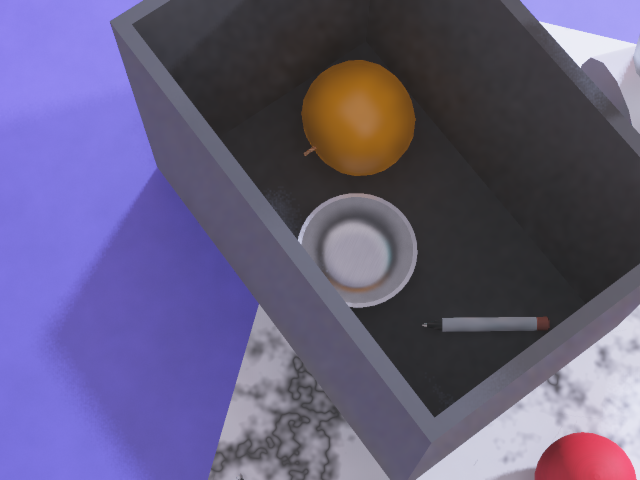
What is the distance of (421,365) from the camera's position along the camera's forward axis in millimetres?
822

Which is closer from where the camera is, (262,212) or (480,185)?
(262,212)

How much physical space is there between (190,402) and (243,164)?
0.183 metres

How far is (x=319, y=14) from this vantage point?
0.811 meters

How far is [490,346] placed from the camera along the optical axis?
827 mm

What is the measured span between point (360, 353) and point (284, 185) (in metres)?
0.279

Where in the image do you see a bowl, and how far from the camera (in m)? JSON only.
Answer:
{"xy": [361, 247], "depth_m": 0.845}

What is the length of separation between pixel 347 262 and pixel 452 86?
0.148m

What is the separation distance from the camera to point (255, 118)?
0.882 m

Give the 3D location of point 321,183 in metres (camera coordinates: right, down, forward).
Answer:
(0.001, -0.042, 0.866)

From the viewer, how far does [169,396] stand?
2.678ft

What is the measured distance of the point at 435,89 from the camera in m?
0.839

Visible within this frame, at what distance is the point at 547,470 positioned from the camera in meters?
0.752

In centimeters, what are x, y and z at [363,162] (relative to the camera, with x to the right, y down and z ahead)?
(3.1, -5.5, 81.3)

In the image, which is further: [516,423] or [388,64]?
[388,64]

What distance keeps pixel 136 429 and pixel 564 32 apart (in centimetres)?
45.0

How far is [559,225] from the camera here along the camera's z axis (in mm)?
793
